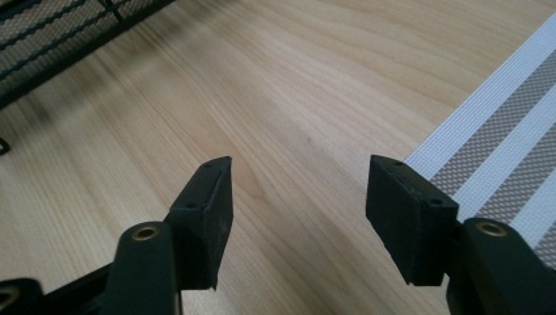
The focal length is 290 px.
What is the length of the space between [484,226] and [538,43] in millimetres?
162

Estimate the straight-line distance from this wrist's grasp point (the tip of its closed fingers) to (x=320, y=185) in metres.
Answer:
0.028

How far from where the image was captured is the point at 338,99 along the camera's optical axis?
159 millimetres

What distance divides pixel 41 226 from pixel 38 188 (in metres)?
0.023

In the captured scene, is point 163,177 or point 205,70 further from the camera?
point 205,70

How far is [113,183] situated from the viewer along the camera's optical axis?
0.149 m

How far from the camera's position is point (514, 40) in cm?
16.6

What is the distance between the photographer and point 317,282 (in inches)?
4.63

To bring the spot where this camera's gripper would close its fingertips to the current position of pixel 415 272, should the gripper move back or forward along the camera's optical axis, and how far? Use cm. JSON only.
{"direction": "back", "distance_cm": 3.9}

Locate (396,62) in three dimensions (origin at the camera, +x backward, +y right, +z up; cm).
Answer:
(-16.7, 7.1, 5.7)

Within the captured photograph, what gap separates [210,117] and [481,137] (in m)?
0.141

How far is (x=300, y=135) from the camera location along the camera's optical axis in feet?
0.494

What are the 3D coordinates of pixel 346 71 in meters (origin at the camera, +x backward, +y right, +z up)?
(-0.167, 0.041, 0.051)

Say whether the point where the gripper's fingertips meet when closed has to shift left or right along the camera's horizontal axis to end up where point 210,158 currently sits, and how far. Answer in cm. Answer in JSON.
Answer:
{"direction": "left", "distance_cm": 4.4}

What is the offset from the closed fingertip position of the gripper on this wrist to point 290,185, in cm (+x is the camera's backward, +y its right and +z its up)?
(-2.6, -0.2, -0.5)

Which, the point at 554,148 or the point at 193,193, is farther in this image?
the point at 554,148

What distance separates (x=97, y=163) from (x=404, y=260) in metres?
0.157

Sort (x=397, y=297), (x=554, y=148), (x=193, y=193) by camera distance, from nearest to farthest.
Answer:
1. (x=193, y=193)
2. (x=397, y=297)
3. (x=554, y=148)

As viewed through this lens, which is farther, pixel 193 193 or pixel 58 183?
pixel 58 183

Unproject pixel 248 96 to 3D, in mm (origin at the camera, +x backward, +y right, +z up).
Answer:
(-166, -17, 36)

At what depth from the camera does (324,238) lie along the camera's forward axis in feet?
0.412

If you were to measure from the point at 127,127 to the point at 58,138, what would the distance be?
43mm

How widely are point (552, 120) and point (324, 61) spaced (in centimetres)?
11.9

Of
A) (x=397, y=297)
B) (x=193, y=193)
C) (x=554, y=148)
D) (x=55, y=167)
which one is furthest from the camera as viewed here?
(x=55, y=167)

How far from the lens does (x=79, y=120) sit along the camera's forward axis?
17.1cm

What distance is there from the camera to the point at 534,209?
0.122m

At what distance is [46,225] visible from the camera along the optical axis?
0.465ft
